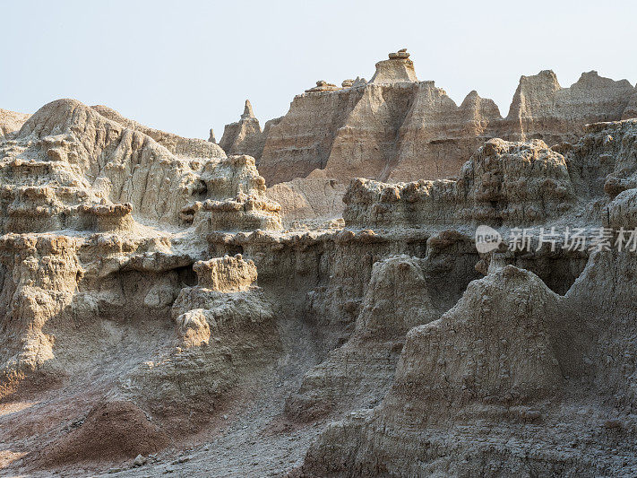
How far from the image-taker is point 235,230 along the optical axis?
2466 cm

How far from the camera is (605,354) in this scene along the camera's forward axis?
11.7m

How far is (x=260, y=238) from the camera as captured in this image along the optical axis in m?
22.6

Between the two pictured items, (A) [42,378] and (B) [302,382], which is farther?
(A) [42,378]

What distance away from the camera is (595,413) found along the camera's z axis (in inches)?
428

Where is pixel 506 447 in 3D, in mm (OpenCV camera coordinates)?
(2914, 3219, 10935)

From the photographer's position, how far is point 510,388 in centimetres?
1162

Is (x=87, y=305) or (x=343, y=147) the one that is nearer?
(x=87, y=305)

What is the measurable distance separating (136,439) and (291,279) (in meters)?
7.69

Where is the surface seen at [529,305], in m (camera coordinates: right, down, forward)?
(3.60, 1.13, 12.03)

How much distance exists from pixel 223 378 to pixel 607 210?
1109 centimetres

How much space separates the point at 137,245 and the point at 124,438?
29.1 ft

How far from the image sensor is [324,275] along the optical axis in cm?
2230

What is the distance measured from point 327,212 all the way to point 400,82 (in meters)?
11.9

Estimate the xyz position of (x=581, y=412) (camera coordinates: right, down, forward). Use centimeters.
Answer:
(408, 269, 1097)

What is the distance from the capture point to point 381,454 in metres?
12.3

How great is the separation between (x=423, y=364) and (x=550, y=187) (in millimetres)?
6493

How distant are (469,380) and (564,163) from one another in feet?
25.1

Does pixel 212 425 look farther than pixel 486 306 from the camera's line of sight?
Yes

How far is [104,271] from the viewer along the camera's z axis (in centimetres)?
2384

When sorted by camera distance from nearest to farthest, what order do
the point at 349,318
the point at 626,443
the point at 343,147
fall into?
the point at 626,443
the point at 349,318
the point at 343,147

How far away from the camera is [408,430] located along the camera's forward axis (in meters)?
12.2

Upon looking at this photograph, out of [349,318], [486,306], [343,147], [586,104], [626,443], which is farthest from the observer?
[343,147]
